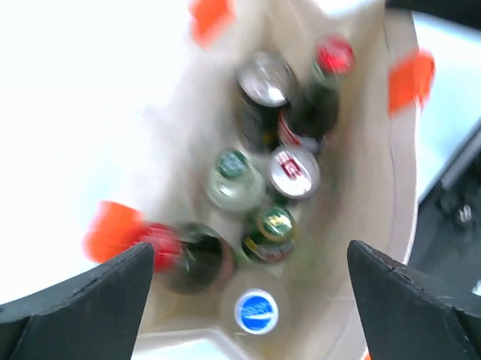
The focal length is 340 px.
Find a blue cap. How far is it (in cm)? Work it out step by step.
Position in the image: (256, 311)
Opposite edges: (257, 290), (257, 334)
Span in pixels = 334 − 290 = 44 px
Actual span ≈ 3.1 cm
Depth = focal length × actual span ÷ span in pixels = 340 × 3.1 ÷ 44 = 24.0 cm
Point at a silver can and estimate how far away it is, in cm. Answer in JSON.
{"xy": [294, 171], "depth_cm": 33.6}
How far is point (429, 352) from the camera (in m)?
0.08
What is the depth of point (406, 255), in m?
0.22
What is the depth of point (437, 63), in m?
0.51
